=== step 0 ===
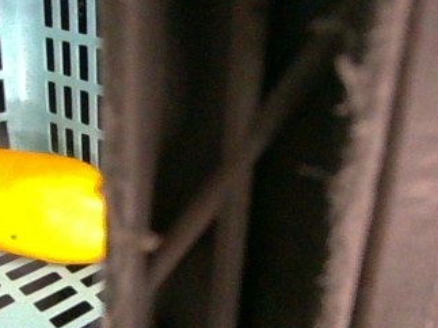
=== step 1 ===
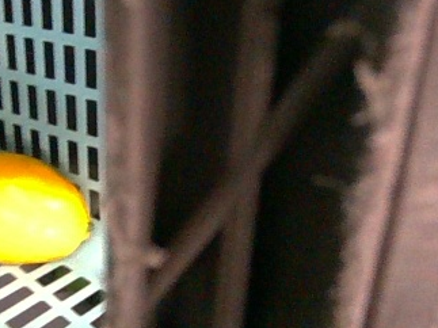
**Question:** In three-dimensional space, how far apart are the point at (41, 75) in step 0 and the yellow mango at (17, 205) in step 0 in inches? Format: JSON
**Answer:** {"answer_in": 4}

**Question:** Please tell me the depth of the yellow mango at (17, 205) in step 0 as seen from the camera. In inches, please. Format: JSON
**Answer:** {"answer_in": 11}

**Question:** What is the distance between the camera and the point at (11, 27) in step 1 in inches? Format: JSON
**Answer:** {"answer_in": 11}

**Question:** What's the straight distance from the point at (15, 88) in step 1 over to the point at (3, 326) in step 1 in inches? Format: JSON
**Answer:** {"answer_in": 5}

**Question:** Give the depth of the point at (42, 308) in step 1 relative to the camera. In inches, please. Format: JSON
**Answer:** {"answer_in": 10}

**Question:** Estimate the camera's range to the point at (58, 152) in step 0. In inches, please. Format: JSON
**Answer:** {"answer_in": 13}

